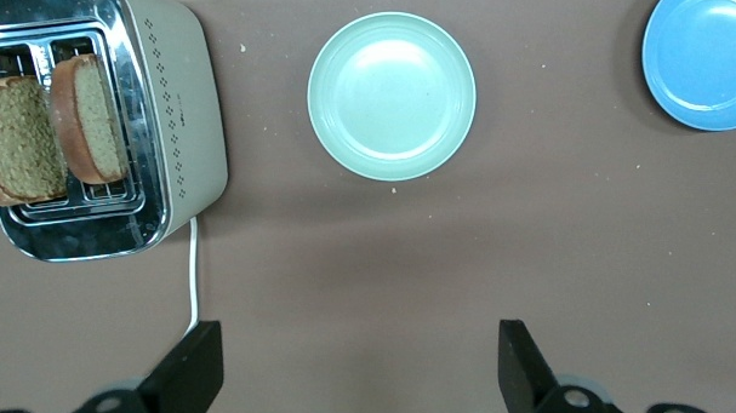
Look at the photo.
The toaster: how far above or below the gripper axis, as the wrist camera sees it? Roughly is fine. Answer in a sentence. It's 156 mm up.
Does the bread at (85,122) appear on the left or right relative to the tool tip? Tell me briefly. Left, that's it.
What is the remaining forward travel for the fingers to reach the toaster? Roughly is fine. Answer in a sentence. I'd say 231 mm.
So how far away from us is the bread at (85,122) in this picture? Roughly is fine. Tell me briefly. Maybe 360 mm.
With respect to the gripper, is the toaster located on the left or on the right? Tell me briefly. Looks like left.
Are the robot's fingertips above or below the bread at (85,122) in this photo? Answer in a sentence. In the photo, the robot's fingertips are below the bread at (85,122).
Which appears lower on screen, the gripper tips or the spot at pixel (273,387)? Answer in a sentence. In the photo, the spot at pixel (273,387) appears lower than the gripper tips.
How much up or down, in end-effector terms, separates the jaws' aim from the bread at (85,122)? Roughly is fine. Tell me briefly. Estimate: 68 mm up.
